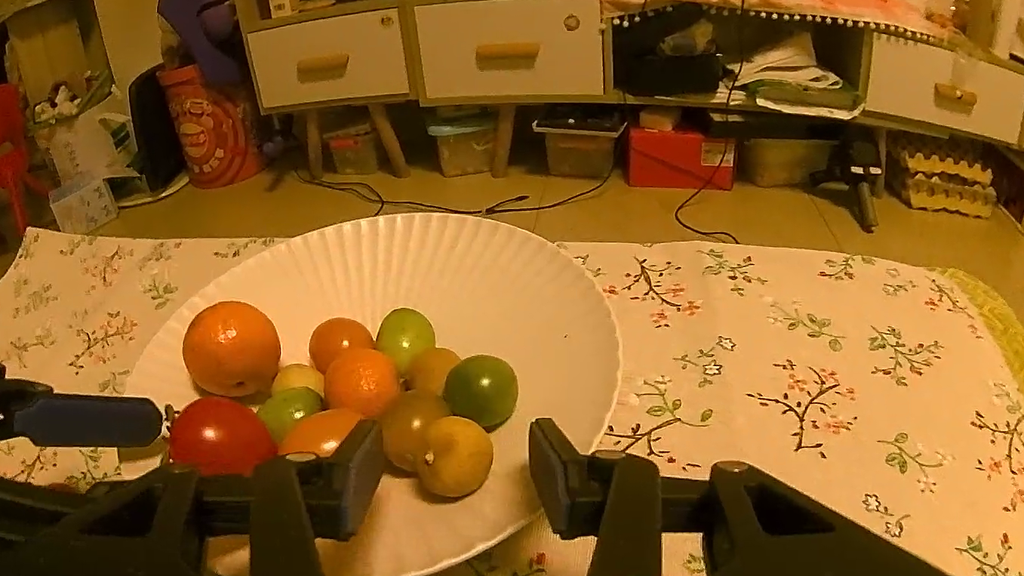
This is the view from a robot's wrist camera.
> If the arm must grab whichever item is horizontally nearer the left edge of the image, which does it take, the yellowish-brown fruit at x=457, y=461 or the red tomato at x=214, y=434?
The red tomato
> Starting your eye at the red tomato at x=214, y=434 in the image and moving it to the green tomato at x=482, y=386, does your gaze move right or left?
Right
